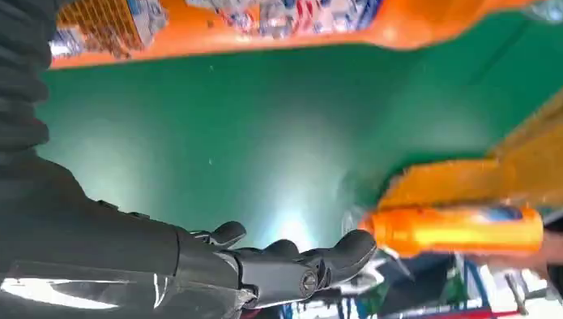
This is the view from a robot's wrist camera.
[INFO] measured depth of pixel (514, 144): 396mm.
[INFO] measured depth of pixel (488, 187): 490mm.
[INFO] pixel (220, 216) distance to camera: 492mm.
